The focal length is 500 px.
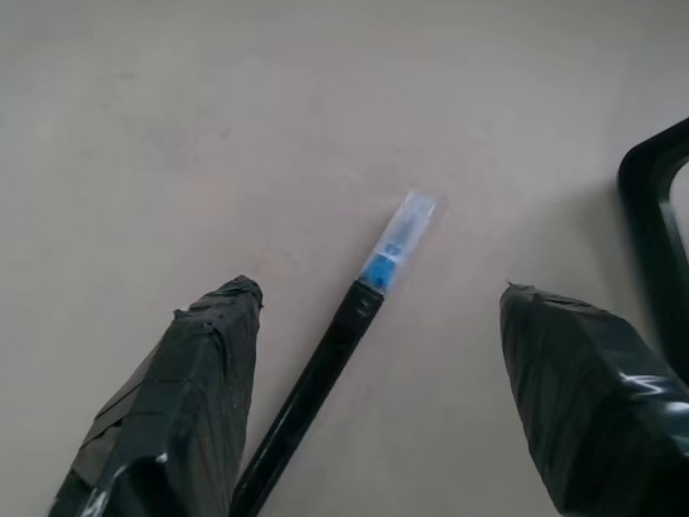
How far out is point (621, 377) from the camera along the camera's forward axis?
64 millimetres

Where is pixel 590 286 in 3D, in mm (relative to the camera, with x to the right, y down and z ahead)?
(64, 7, 130)

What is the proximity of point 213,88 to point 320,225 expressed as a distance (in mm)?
55

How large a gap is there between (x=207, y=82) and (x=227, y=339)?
10.2 centimetres

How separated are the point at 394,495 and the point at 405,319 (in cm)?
4.3

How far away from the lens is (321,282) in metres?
0.136

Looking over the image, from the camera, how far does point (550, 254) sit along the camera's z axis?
13.3 cm

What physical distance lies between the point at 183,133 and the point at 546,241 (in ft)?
0.356

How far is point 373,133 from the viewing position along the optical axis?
0.143 metres

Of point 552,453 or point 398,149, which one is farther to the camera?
point 398,149

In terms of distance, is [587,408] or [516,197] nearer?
[587,408]

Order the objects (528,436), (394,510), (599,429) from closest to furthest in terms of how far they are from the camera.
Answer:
(599,429), (528,436), (394,510)

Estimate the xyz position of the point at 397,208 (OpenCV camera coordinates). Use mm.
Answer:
(15, -14, 138)

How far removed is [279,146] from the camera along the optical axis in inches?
5.69

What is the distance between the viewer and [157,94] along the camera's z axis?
0.149 m

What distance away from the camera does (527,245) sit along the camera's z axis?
5.25 inches

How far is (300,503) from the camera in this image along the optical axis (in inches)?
4.85

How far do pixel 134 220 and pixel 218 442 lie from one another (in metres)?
0.091

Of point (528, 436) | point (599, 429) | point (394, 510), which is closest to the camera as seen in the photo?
point (599, 429)

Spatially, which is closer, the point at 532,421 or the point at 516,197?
the point at 532,421

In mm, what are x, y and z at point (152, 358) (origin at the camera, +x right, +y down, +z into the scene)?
(-27, 14, 68)

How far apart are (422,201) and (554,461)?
0.079m

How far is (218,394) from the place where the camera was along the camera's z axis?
0.071 m
